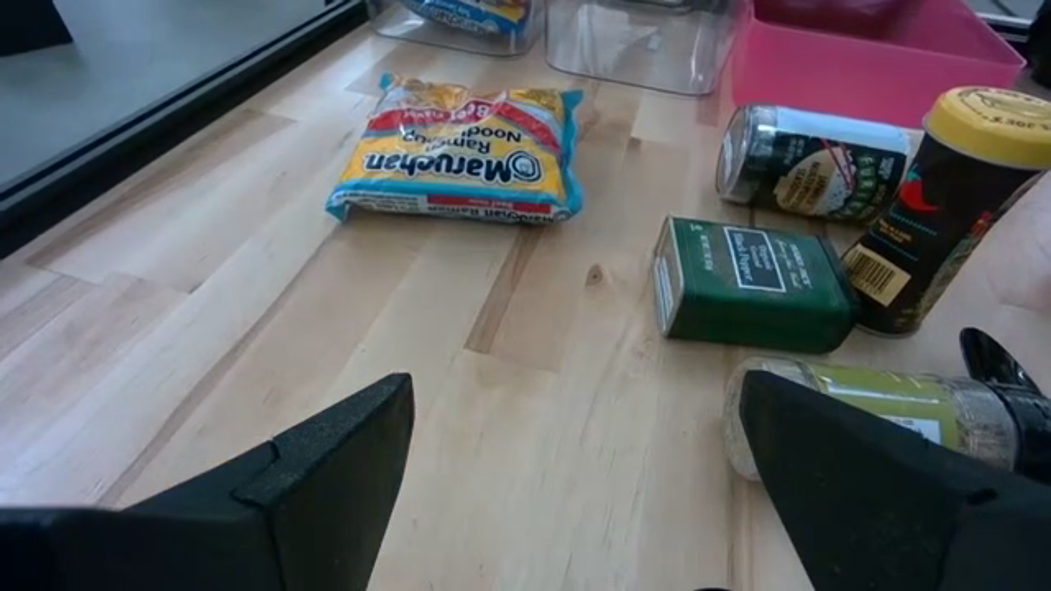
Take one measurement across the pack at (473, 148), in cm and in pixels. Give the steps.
Real size ~ 12.4 cm
Edges: (357, 147), (574, 149)
Apparent size = sqrt((574 - 357)**2 + (149 - 147)**2) = 217 px
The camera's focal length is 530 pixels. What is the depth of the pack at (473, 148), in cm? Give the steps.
Depth = focal length * real size / apparent size = 530 * 12.4 / 217 = 30.3 cm
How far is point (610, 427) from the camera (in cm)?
21.5
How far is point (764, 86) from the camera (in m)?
0.40
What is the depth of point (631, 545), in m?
0.18
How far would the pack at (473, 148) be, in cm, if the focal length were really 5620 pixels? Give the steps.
Depth = focal length * real size / apparent size = 5620 * 12.4 / 217 = 321.1 cm
